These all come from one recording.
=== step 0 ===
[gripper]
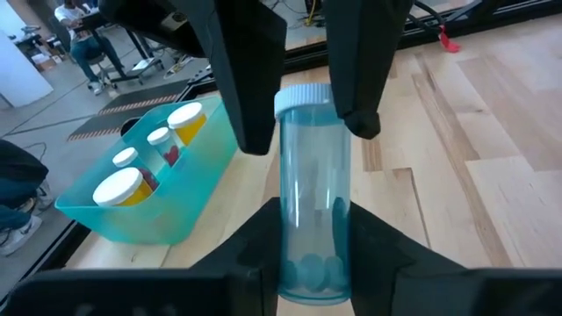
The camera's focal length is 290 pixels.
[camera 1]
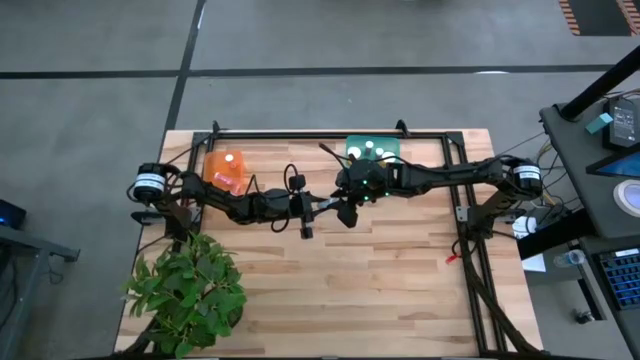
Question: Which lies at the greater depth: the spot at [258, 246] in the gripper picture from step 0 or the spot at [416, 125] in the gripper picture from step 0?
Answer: The spot at [416, 125] in the gripper picture from step 0

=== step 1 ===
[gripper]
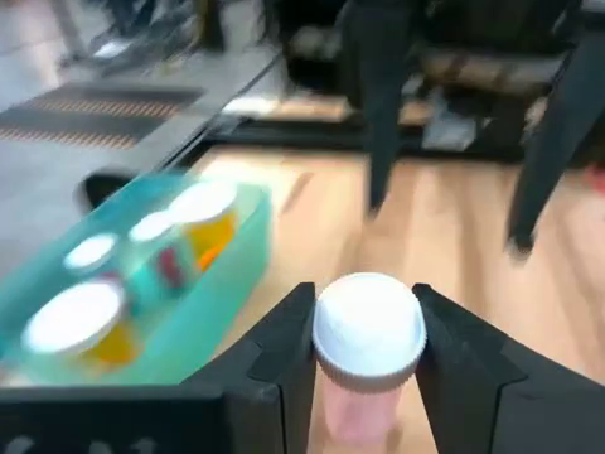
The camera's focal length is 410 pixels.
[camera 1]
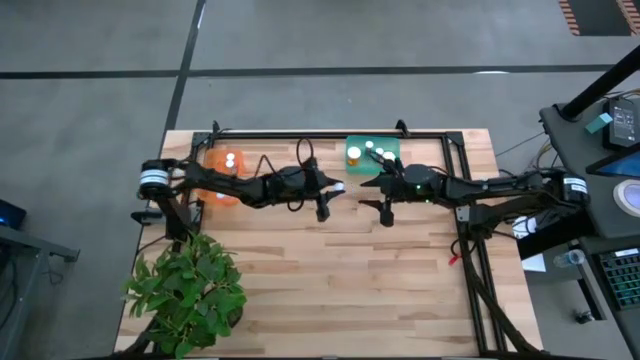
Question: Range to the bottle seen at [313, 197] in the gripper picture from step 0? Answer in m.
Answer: 0.080 meters

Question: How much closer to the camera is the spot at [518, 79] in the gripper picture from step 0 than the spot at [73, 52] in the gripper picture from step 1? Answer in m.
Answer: 3.676 meters

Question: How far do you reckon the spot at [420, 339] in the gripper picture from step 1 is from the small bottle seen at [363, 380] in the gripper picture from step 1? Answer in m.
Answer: 0.017 meters

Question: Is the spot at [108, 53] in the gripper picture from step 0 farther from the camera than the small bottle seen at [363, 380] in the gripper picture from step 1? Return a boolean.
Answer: True

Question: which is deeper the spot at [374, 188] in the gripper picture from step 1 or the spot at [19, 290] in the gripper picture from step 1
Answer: The spot at [19, 290] in the gripper picture from step 1

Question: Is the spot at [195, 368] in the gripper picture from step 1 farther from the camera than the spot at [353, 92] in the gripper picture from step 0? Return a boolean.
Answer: True

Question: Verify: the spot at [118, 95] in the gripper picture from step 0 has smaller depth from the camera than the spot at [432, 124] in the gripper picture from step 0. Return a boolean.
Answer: False

